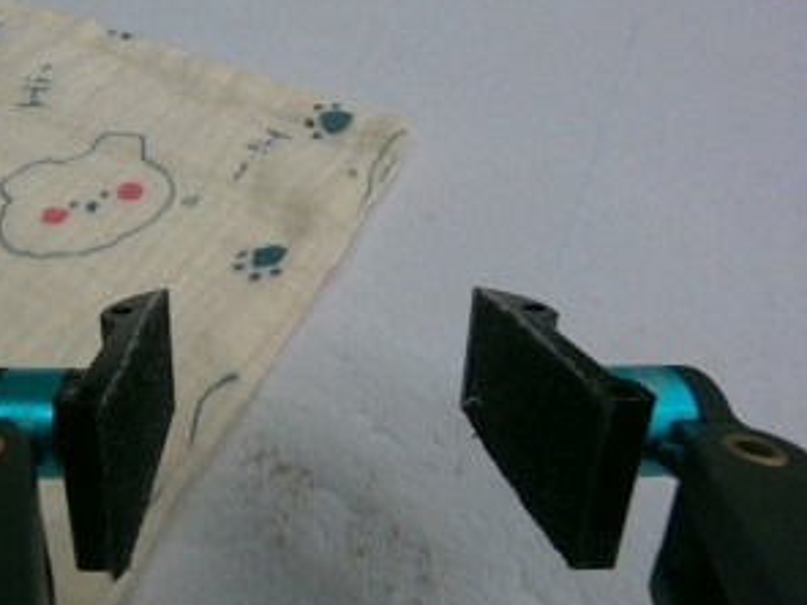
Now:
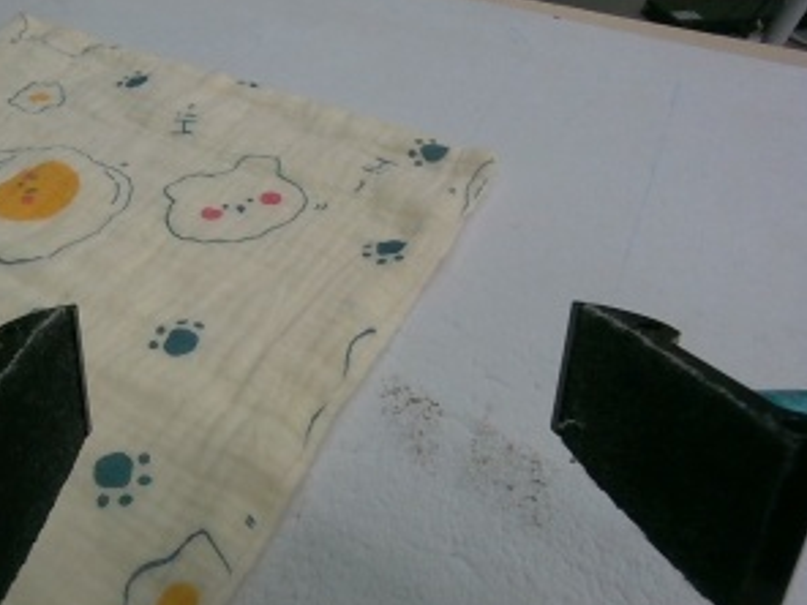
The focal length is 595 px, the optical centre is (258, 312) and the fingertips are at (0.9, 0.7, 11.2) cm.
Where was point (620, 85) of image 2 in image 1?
[570, 22]
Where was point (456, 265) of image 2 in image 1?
[351, 274]
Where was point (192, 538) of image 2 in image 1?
out of view
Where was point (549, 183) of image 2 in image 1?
[473, 158]
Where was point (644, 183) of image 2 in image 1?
[588, 153]
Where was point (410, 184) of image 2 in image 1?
[302, 165]
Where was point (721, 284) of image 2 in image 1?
[668, 288]
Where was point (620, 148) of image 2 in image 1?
[563, 106]
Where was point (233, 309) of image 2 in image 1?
[65, 351]
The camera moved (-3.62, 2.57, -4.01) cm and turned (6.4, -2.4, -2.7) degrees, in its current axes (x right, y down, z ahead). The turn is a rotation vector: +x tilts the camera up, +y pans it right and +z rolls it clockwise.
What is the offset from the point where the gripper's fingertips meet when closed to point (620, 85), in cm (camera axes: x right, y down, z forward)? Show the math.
Match in image 1: (570, 22)
Lens distortion: small
With the camera's turn undone = (570, 22) rotated by (-6.4, 2.4, 2.7) degrees = (599, 110)
Disparity in y = 110 − 85 = 25 px
Pixels from centre = 110 − 312 = -202 px
Depth = (focal length × move down − pixels from centre × move ahead) ÷ disparity = (595 × 2.57 − (-202) × (-4.01)) ÷ 25 = (1529.15 − 810.02) ÷ 25 = 719.13 ÷ 25 = 28.8 cm
Right of the camera ≈ 17.7 cm
Down from the camera ≈ -11.1 cm
Offset = (right, down, depth) − fingertips = (17.7, -11.1, 28.8) − (0.9, 0.7, 11.2) = (16.8, -11.8, 17.6) cm
Between the fingers? no
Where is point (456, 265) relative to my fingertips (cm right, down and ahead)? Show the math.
Match in image 1: (351, 274)
Lens distortion: small
With the camera's turn undone = (351, 274) rotated by (-6.4, 2.4, 2.7) degrees = (377, 346)
Disparity in y = 346 − 265 = 81 px
Pixels from centre = 346 − 312 = 34 px
Depth = (focal length × move down − pixels from centre × move ahead) ÷ disparity = (595 × 2.57 − 34 × (-4.01)) ÷ 81 = (1529.15 − (-136.34)) ÷ 81 = 1665.49 ÷ 81 = 20.6 cm
Right of the camera = (x − centre x) × depth ÷ focal length = (456 − 258) × 20.6 ÷ 595 = 6.9 cm
Down from the camera = (y − centre y) × depth ÷ focal length = (265 − 312) × 20.6 ÷ 595 = -1.6 cm
Offset = (right, down, depth) − fingertips = (6.9, -1.6, 20.6) − (0.9, 0.7, 11.2) = (6.0, -2.3, 9.4) cm
Between the fingers? no
